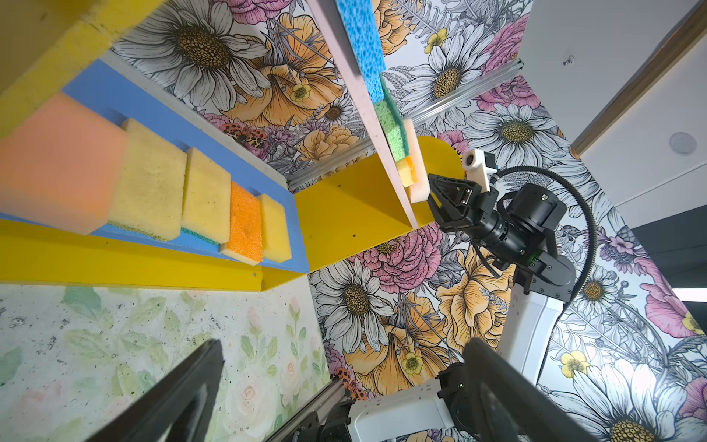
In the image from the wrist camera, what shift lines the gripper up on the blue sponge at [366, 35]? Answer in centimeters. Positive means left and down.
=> [-1.4, -10.8]
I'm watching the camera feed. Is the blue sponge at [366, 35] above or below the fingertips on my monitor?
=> above
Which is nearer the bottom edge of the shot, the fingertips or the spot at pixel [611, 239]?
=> the fingertips
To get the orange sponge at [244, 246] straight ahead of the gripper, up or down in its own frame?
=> down
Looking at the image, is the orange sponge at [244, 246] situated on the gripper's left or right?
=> left
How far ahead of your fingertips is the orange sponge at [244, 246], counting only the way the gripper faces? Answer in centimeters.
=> 25.4
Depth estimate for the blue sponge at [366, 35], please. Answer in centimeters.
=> 13.6
